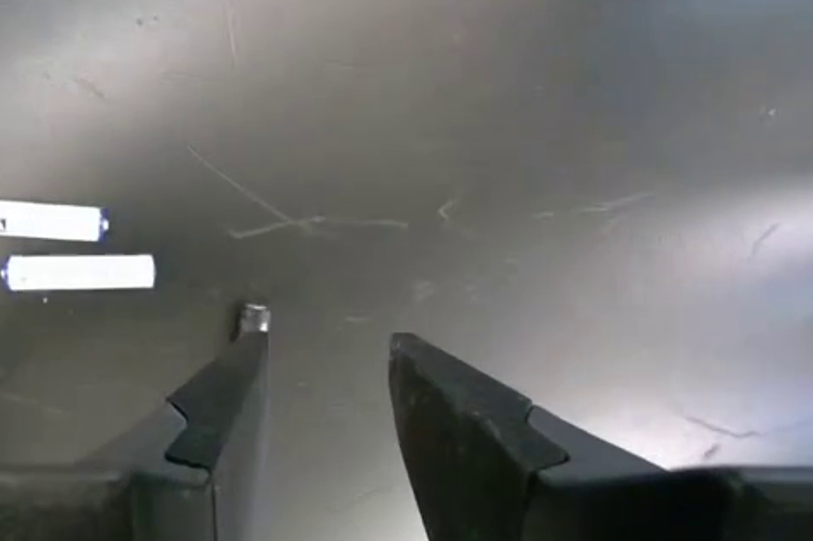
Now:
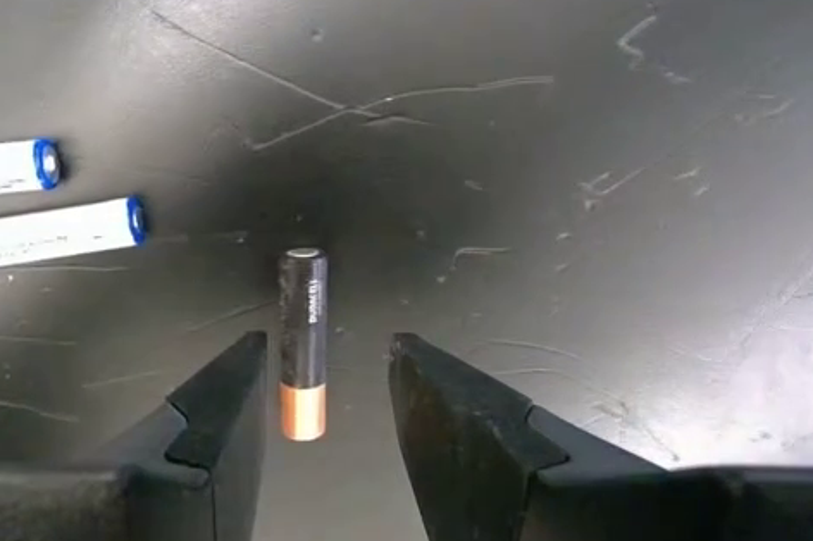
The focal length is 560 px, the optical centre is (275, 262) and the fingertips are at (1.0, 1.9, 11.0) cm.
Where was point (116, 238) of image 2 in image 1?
[140, 280]
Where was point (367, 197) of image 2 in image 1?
[297, 276]
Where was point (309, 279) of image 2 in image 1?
[260, 323]
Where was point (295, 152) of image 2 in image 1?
[258, 242]
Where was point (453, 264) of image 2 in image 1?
[342, 326]
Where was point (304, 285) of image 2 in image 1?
[257, 326]
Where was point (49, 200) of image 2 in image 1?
[94, 249]
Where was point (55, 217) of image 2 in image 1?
[102, 261]
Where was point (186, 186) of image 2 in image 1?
[185, 254]
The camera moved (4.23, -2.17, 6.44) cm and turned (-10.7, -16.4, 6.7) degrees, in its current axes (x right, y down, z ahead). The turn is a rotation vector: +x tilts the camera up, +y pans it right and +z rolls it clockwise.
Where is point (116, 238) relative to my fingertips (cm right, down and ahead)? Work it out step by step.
Same point in image 1: (140, 280)
Lens distortion: small
Corrected for the turn = (140, 280) rotated by (10.7, 16.4, -6.7) degrees = (299, 181)
Parallax in x = 299 − 116 = 183 px
Pixels from centre = 299 − 275 = 24 px
Depth = (focal length × move right − pixels from centre × move ahead) ÷ parallax = (560 × 4.23 − 24 × 6.44) ÷ 183 = (2368.8 − 154.56) ÷ 183 = 2214.24 ÷ 183 = 12.1 cm
Right of the camera = (x − centre x) × depth ÷ focal length = (116 − 275) × 12.1 ÷ 560 = -3.4 cm
Down from the camera = (y − centre y) × depth ÷ focal length = (238 − 262) × 12.1 ÷ 560 = -0.5 cm
Offset = (right, down, depth) − fingertips = (-3.4, -0.5, 12.1) − (1.0, 1.9, 11.0) = (-4.4, -2.4, 1.1) cm
Between the fingers? no
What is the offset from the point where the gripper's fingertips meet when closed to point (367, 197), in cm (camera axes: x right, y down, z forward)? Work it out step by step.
Same point in image 1: (297, 276)
Lens distortion: small
Corrected for the turn = (297, 276) rotated by (10.7, 16.4, -6.7) degrees = (461, 155)
Parallax in x = 461 − 367 = 94 px
Pixels from centre = 461 − 275 = 186 px
Depth = (focal length × move right − pixels from centre × move ahead) ÷ parallax = (560 × 4.23 − 186 × 6.44) ÷ 94 = (2368.8 − 1197.84) ÷ 94 = 1170.96 ÷ 94 = 12.5 cm
Right of the camera = (x − centre x) × depth ÷ focal length = (367 − 275) × 12.5 ÷ 560 = 2.1 cm
Down from the camera = (y − centre y) × depth ÷ focal length = (197 − 262) × 12.5 ÷ 560 = -1.5 cm
Offset = (right, down, depth) − fingertips = (2.1, -1.5, 12.5) − (1.0, 1.9, 11.0) = (1.1, -3.4, 1.5) cm
Between the fingers? no
